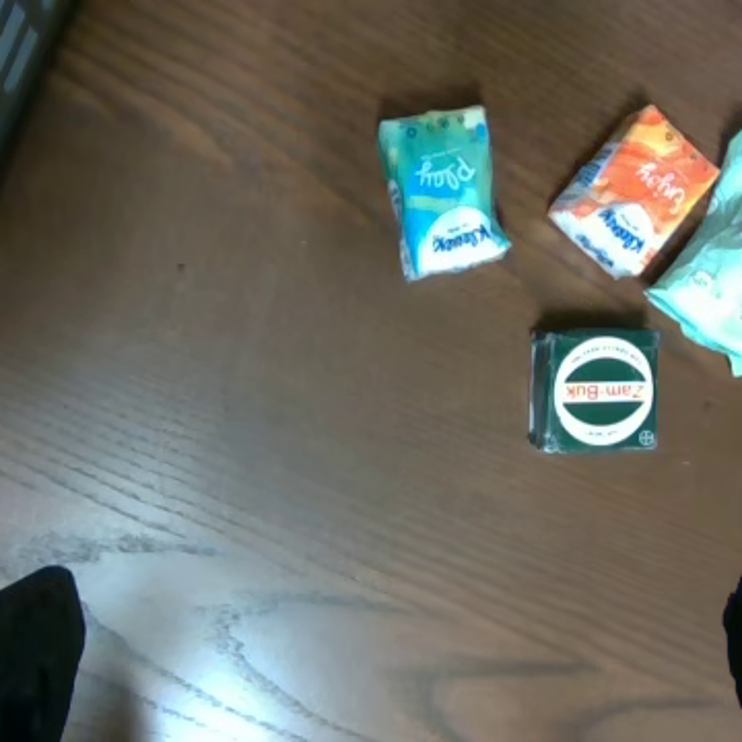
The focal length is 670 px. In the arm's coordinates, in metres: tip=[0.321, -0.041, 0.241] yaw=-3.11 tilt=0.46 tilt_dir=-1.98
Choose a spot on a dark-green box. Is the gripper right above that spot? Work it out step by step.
Dark-green box: pixel (592, 363)
Going straight down, the gripper lands at: (294, 417)
Gap right in the picture ≈ 0.147 m
Gap up in the picture ≈ 0.028 m
Picture right, in the arm's axes = (cos(yaw), sin(yaw)) = (cos(-3.11), sin(-3.11)) = (-1.000, -0.032)
Picture up, in the arm's axes = (-sin(yaw), cos(yaw)) = (0.032, -1.000)
Move = gap right × picture right + gap up × picture up = 0.147 × (-1.000, -0.032) + 0.028 × (0.032, -1.000) = (-0.146, -0.033) m
Goal = tip + move = (0.321, -0.041) + (-0.146, -0.033) = (0.175, -0.074) m
Length of the move = √((-0.146)² + (-0.033)²) = 0.150 m
Lined up (within 0.02 m)? 0.150 ≥ 0.02, so no
